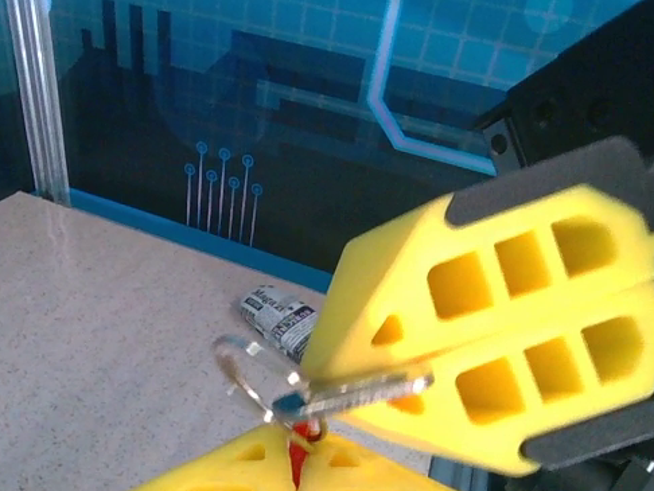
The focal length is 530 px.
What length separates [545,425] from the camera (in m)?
0.09

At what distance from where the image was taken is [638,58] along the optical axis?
10.9 cm

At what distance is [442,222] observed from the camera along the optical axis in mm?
91

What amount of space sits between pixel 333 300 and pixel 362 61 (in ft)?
1.85

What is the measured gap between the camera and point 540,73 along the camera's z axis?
0.432 feet

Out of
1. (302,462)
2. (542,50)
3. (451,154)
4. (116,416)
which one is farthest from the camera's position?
(451,154)

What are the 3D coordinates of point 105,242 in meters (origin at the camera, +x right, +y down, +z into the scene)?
(-0.317, -0.004, 0.729)

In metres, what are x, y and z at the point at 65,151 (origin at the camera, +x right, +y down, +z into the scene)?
(-0.427, -0.154, 0.831)

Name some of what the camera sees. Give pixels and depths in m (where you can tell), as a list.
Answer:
- flat grey metal blade [364, 388]: 0.082 m
- thin wire ring [242, 365]
- small printed roll [279, 322]: 0.597 m

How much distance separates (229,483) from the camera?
6.9 centimetres

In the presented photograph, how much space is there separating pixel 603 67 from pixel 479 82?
50.8 cm

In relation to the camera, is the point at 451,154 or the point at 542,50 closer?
the point at 542,50

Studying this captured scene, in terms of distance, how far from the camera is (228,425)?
19.90 inches

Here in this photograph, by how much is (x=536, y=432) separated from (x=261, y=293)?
1.817 ft

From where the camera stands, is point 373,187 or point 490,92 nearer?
point 490,92

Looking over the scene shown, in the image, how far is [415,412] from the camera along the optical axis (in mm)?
88

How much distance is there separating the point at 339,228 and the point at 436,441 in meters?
0.65

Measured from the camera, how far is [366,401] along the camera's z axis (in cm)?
8.0
